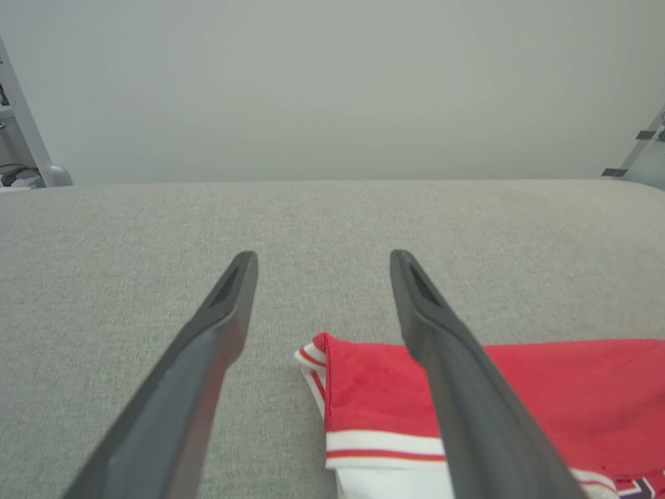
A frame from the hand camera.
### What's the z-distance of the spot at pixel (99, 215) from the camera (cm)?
~32.6 centimeters

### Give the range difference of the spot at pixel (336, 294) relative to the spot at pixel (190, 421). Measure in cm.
~21.8 centimeters

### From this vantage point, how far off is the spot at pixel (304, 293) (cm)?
~27.6 centimeters

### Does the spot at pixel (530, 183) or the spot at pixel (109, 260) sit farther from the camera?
the spot at pixel (530, 183)

